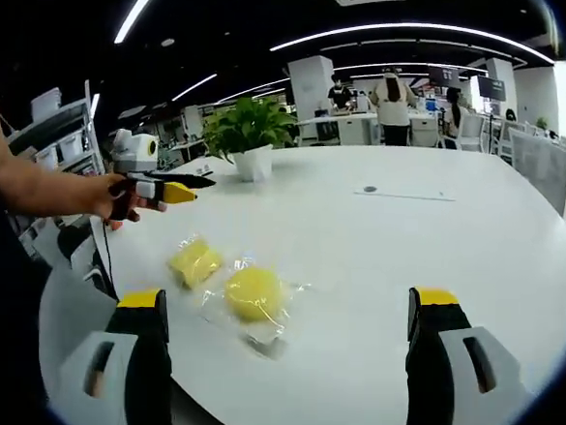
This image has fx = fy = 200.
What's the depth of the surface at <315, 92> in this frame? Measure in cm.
497.8
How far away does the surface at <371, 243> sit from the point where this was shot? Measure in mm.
351
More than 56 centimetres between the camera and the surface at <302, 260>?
no
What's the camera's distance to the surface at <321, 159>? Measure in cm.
89.8
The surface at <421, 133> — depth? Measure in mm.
2293
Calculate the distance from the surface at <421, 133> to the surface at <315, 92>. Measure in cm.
366.4
